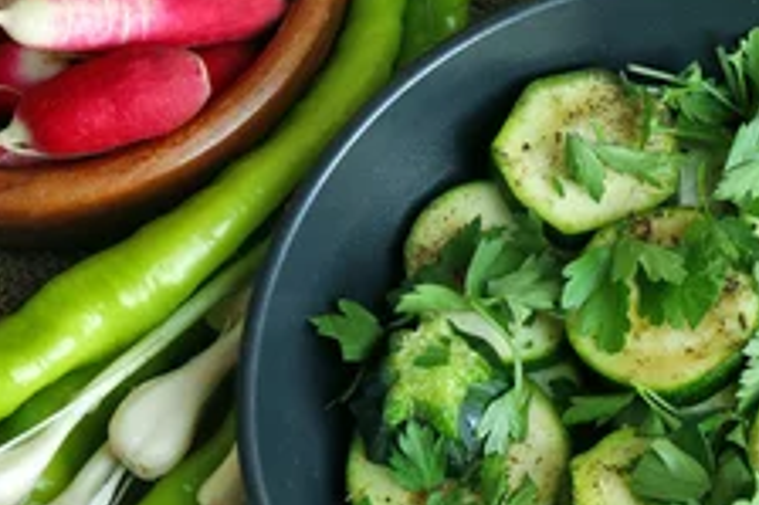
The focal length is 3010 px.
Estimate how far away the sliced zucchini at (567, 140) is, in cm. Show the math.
Edges: (492, 152), (673, 152)
Actual size ≈ 4.8 cm
Size in pixels = 673 − 492 = 181 px
Depth = focal length × actual size ÷ size in pixels = 3010 × 4.8 ÷ 181 = 79.8 cm
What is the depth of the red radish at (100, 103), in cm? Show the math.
Edges: (11, 129), (209, 72)
Actual size ≈ 5.4 cm
Size in pixels = √((209 − 11)² + (129 − 72)²) = 206 px
Depth = focal length × actual size ÷ size in pixels = 3010 × 5.4 ÷ 206 = 78.9 cm
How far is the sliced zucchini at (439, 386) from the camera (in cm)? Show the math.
Edges: (442, 320), (442, 435)
Actual size ≈ 2.9 cm
Size in pixels = 435 − 320 = 115 px
Depth = focal length × actual size ÷ size in pixels = 3010 × 2.9 ÷ 115 = 75.9 cm
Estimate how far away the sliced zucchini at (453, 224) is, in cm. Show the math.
Edges: (402, 256), (508, 200)
Actual size ≈ 3.2 cm
Size in pixels = √((508 − 402)² + (256 − 200)²) = 120 px
Depth = focal length × actual size ÷ size in pixels = 3010 × 3.2 ÷ 120 = 80.3 cm
